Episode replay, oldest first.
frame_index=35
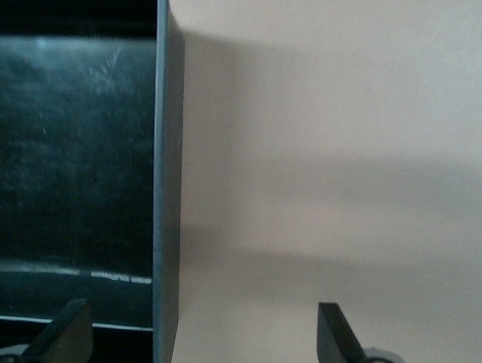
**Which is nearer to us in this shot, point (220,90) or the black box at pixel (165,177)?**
The black box at pixel (165,177)

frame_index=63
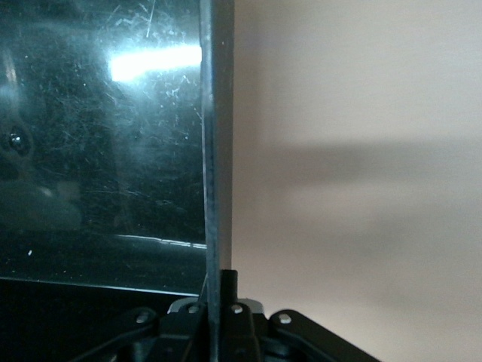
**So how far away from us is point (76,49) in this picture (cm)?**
18.6 cm

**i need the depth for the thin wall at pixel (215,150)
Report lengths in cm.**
9.9 cm

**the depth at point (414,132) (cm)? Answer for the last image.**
21.6 cm

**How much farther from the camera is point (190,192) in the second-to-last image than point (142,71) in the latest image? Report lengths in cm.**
9.4 cm

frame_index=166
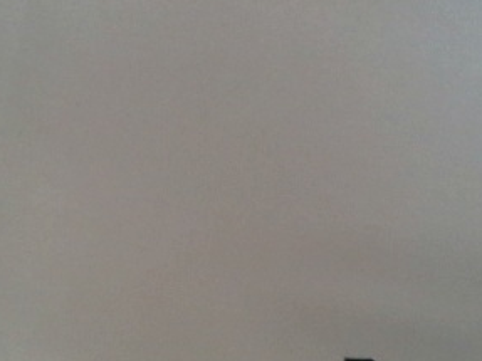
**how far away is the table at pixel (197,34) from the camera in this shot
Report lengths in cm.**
54.9 cm

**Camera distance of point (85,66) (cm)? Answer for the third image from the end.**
26.1 cm

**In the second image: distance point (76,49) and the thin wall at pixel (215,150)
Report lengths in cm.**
15.1 cm

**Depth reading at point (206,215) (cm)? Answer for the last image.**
58.4 cm

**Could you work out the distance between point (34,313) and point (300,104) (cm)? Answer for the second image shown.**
24.0 cm

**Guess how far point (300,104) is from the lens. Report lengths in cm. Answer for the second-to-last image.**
22.1 cm

